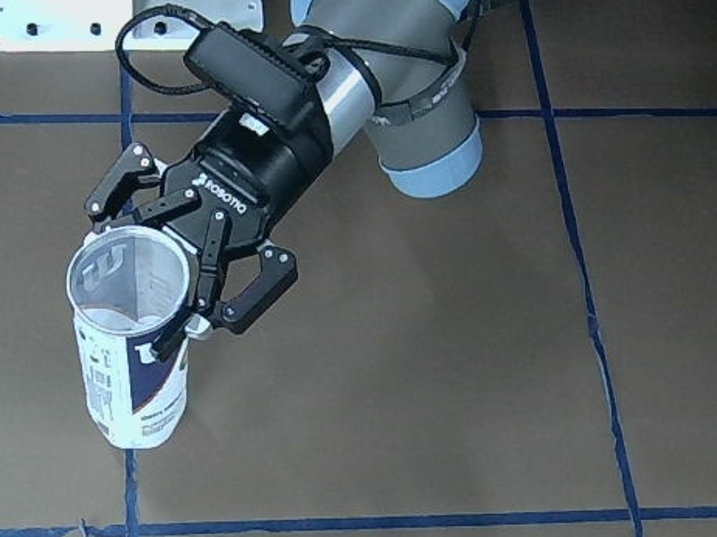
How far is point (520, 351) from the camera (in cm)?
91.8
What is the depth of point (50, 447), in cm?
85.6
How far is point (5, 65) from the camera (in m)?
1.02
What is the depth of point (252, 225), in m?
0.68
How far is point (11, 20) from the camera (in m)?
1.02
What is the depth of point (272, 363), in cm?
89.7
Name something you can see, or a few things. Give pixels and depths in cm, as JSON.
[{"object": "clear tennis ball can", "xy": [128, 283], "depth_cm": 73.9}]
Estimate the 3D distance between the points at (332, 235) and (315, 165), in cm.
27.1
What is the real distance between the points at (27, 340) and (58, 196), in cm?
14.7
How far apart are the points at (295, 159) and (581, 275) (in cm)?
39.2
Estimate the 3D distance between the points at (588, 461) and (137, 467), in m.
0.37
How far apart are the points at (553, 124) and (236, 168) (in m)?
0.48
